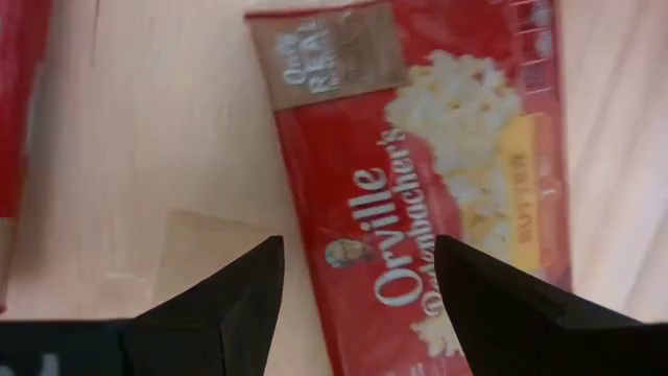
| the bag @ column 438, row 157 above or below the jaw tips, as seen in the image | above |
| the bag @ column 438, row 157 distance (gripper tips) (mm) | 46 |
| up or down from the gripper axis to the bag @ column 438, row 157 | up |
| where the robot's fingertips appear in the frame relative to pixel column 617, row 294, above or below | above |
